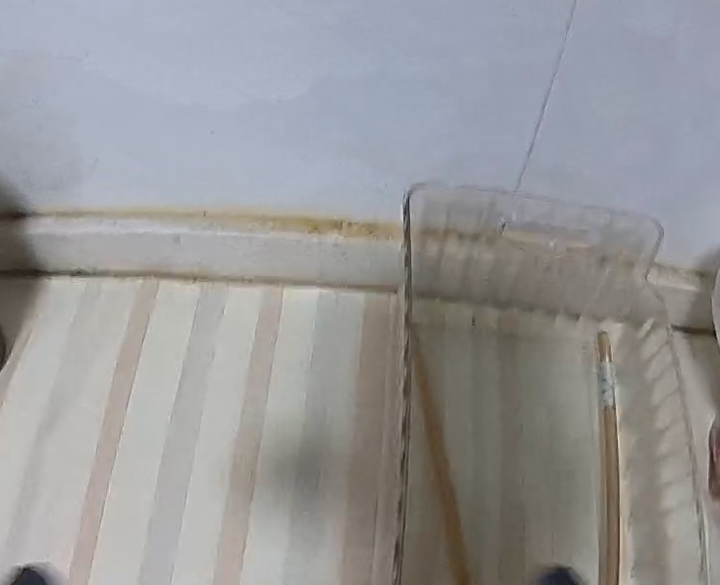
distance camera pixel (185, 462)
[centimeters]
about 30.4 cm
need distance pixel (138, 557) to pixel (91, 413)
[centimeters]
about 9.2 cm
How far is pixel (91, 413) from where the picture was taken in centimeters?
about 31.6 cm
For pixel (138, 557) and pixel (347, 284), which is farther from the camera?
pixel (347, 284)
distance camera pixel (86, 512)
[centimeters]
about 28.2 cm
What's the distance from my viewpoint to pixel (535, 467) in centimeters?
about 31.7 cm
What is the depth value of pixel (426, 237) in centimeters?
about 34.8 cm
